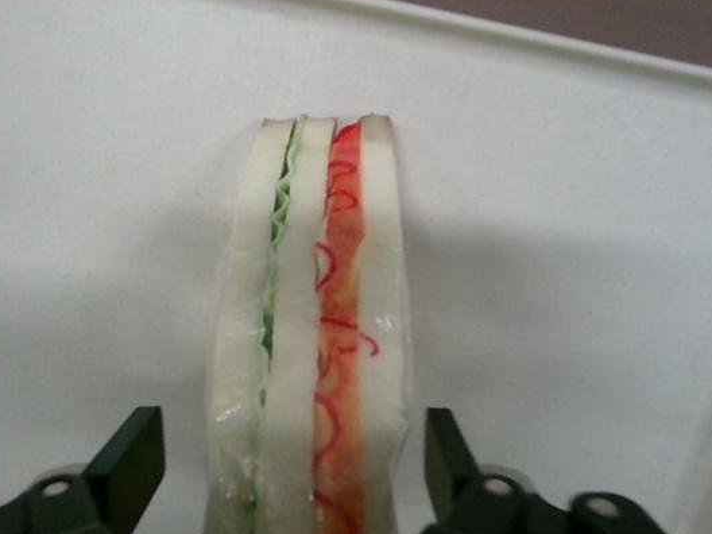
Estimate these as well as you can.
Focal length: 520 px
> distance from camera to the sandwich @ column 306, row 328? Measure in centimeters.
13.6
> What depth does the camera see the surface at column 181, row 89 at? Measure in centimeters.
18.3
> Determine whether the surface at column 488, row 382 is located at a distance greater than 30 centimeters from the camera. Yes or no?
no
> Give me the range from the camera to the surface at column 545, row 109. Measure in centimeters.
19.1
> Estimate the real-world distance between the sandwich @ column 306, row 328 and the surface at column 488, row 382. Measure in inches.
4.3
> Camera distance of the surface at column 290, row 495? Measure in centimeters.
11.9
